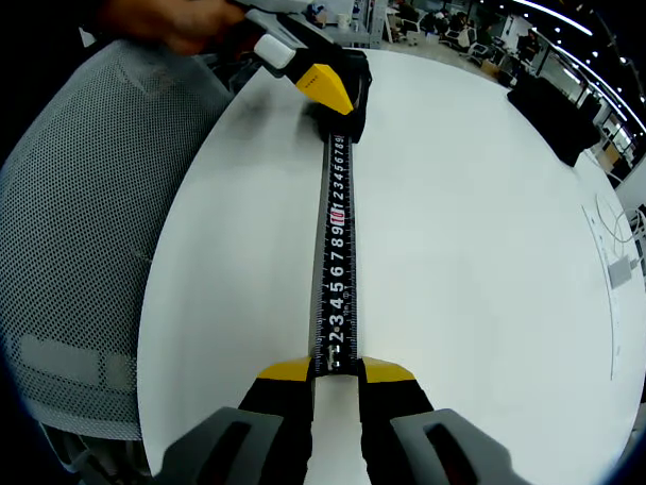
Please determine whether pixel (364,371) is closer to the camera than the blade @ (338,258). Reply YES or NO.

YES

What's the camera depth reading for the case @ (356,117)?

around 17.8 cm

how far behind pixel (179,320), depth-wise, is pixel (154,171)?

around 5.8 cm

